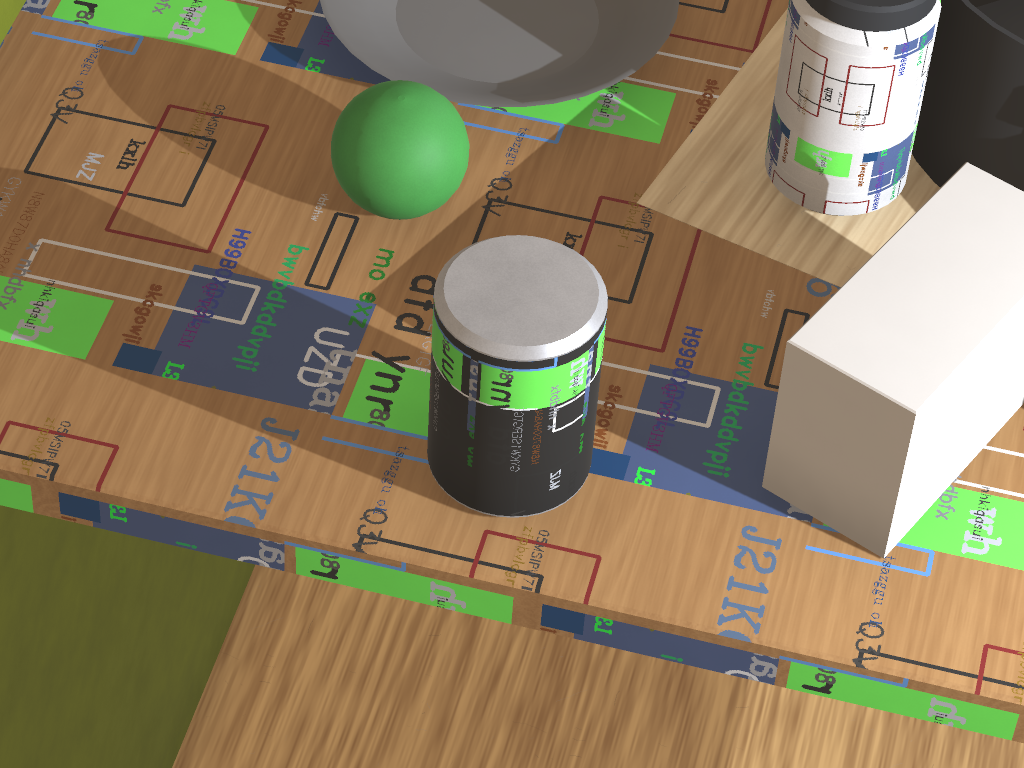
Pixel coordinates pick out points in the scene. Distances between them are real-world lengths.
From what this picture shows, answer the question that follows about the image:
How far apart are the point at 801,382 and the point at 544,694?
3.575ft

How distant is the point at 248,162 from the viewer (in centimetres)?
144.1

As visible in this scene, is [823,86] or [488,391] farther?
[823,86]

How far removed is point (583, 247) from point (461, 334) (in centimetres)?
20.5

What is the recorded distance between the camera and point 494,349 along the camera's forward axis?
3.986ft

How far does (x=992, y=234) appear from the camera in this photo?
50.87 inches

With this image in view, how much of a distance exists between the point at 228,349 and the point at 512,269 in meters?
0.175

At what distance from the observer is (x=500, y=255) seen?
125.0cm

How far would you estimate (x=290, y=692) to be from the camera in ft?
7.541

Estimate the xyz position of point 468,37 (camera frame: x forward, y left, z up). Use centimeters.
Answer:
(150.7, 2.2, 17.9)

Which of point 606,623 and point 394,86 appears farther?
point 394,86

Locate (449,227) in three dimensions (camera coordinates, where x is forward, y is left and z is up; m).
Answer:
(1.417, 0.030, 0.076)

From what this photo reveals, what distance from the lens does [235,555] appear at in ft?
4.277

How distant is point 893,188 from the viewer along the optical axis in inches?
56.22

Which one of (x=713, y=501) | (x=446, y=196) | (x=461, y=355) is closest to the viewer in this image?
(x=461, y=355)

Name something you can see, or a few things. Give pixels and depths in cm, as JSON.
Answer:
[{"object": "ball", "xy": [399, 149], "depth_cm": 137.0}]

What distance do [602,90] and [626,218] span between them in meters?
0.094

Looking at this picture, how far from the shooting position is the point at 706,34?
5.000ft
